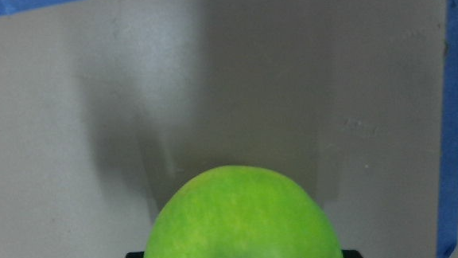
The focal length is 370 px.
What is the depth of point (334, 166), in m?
0.166
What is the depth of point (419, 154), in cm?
16.3
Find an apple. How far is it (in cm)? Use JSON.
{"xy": [242, 247], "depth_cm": 11.9}
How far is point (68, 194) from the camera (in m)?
0.173
